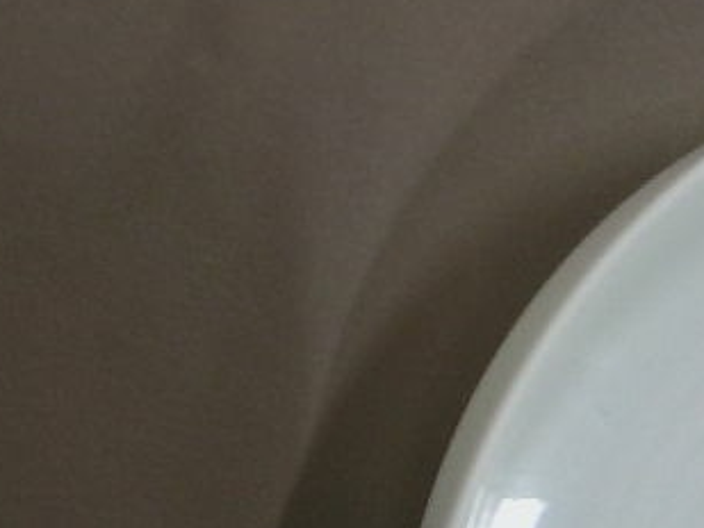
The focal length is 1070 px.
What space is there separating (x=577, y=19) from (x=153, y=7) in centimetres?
6.4

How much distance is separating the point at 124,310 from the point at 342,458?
0.038 metres

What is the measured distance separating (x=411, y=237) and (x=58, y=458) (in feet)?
0.184

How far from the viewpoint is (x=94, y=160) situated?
0.134 metres

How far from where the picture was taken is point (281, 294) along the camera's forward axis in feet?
0.483

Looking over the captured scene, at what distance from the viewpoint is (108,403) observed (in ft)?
0.457

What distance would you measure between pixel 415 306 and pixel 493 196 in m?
0.020

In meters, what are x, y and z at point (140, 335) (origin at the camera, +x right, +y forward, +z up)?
(-0.027, 0.140, -0.009)

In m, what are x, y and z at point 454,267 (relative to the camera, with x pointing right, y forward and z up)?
(0.015, 0.156, 0.000)

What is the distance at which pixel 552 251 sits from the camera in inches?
6.37

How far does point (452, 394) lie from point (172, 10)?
6.8 cm

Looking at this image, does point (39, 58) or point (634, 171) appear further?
point (634, 171)

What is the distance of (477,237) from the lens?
157 millimetres

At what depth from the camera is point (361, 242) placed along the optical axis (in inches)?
5.93

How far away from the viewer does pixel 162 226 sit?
0.139 meters

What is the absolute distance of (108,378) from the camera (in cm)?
13.9

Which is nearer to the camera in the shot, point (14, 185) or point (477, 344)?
point (14, 185)

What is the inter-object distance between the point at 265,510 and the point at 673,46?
0.093 metres

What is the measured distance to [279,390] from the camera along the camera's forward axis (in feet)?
0.488

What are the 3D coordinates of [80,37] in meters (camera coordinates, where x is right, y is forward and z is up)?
(-0.034, 0.131, 0.028)
